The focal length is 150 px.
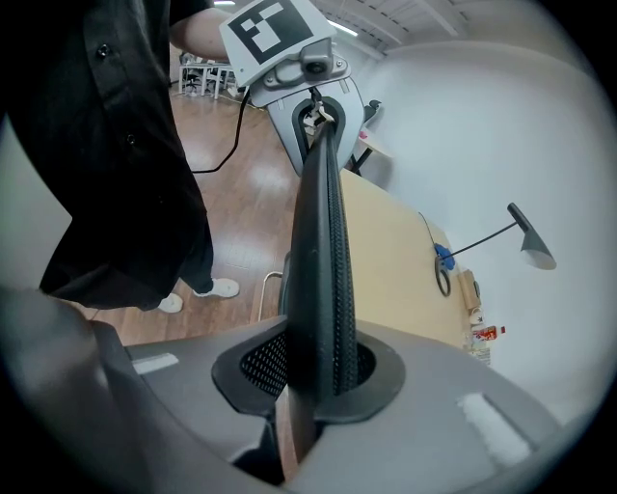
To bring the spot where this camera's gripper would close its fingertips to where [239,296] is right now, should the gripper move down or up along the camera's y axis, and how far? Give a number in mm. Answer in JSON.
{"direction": "down", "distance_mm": 301}

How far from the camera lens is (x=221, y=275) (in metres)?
0.889

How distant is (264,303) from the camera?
0.932 metres

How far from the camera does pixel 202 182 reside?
44.04 inches

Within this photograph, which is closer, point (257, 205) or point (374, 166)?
point (257, 205)

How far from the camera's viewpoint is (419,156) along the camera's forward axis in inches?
49.62

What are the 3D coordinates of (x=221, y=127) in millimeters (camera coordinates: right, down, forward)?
(-1337, -1720, 1606)

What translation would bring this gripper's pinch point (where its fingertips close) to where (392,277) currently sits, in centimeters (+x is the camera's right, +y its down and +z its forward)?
(26.2, 5.3, 30.7)

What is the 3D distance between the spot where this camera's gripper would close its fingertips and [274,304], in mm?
965

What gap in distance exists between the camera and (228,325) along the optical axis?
0.763m

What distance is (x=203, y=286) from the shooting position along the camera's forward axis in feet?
2.081

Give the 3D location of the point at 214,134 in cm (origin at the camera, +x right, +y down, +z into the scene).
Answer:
(-132.0, -148.7, 148.2)

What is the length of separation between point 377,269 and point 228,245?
3.321 ft

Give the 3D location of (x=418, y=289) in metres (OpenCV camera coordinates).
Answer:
(0.391, 0.169, 0.445)

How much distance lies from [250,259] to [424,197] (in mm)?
1679

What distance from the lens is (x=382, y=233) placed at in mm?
496

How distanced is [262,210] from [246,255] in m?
0.454

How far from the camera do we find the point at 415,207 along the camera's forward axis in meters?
1.280

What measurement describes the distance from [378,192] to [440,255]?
47.9 cm

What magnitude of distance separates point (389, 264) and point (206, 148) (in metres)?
2.125

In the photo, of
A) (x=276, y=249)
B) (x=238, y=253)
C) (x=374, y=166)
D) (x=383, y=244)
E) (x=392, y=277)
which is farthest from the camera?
(x=374, y=166)

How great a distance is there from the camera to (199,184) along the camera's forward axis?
3.588 feet

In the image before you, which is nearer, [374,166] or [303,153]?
[303,153]

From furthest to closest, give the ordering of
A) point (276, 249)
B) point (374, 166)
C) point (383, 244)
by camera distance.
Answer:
1. point (374, 166)
2. point (276, 249)
3. point (383, 244)

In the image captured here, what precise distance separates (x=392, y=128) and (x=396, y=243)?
2.323 metres

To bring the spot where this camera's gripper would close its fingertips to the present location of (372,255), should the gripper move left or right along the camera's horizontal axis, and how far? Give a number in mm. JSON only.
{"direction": "right", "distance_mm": 192}

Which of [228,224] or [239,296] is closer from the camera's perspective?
[239,296]
